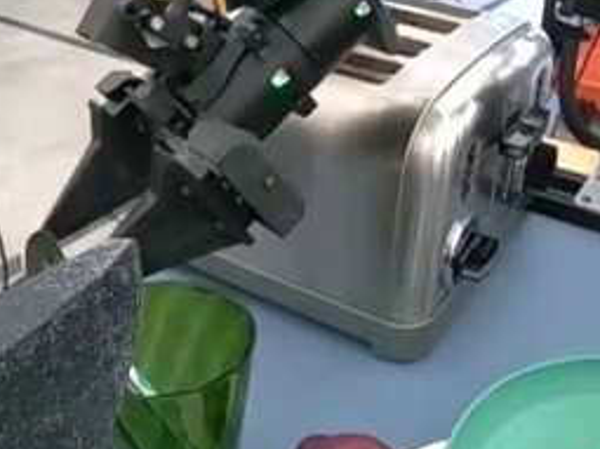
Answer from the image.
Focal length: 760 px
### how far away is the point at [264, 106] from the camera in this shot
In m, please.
0.384 m.

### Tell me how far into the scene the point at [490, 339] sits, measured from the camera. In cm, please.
58.9 cm.

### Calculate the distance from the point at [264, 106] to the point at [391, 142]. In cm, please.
13.2 cm.

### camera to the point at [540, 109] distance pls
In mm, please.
639 mm.

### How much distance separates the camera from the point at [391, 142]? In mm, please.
491 mm.

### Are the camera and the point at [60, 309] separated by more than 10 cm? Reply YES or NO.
NO.

